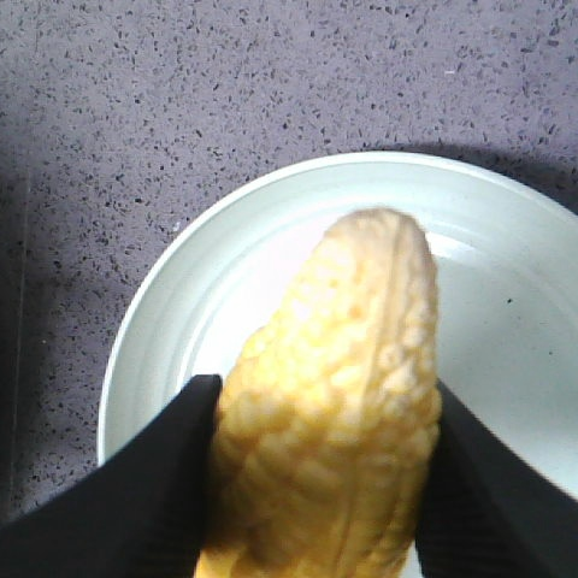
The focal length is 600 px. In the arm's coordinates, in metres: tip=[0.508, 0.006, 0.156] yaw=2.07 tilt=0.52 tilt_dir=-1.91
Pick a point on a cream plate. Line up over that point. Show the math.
Cream plate: pixel (562, 348)
Going straight down, the gripper lands at: (318, 421)
Offset right in the picture ≈ 0.048 m
Offset up in the picture ≈ 0.009 m
Picture right, in the arm's axes = (cos(yaw), sin(yaw)) = (cos(2.07), sin(2.07)) = (-0.479, 0.878)
Picture up, in the arm's axes = (-sin(yaw), cos(yaw)) = (-0.878, -0.479)
Move = offset right × picture right + offset up × picture up = 0.048 × (-0.479, 0.878) + 0.009 × (-0.878, -0.479) = (-0.031, 0.038) m
New position = tip + move = (0.508, 0.006) + (-0.031, 0.038) = (0.477, 0.044) m
Distance to move = √((-0.031)² + 0.038²) = 0.049 m
Lined up to begin with (within 0.02 m)? 0.049 ≥ 0.02, so no
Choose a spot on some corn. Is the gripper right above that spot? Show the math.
Corn: pixel (330, 408)
Going straight down, the gripper lands at: (318, 421)
Offset right in the picture ≈ 0.011 m
Offset up in the picture ≈ 0.009 m
Picture right, in the arm's axes = (cos(yaw), sin(yaw)) = (cos(2.07), sin(2.07)) = (-0.479, 0.878)
Picture up, in the arm's axes = (-sin(yaw), cos(yaw)) = (-0.878, -0.479)
Move = offset right × picture right + offset up × picture up = 0.011 × (-0.479, 0.878) + 0.009 × (-0.878, -0.479) = (-0.013, 0.005) m
New position = tip + move = (0.508, 0.006) + (-0.013, 0.005) = (0.495, 0.011) m
Distance to move = √((-0.013)² + 0.005²) = 0.014 m
Lined up (within 0.02 m)? 0.014 < 0.02, so yes
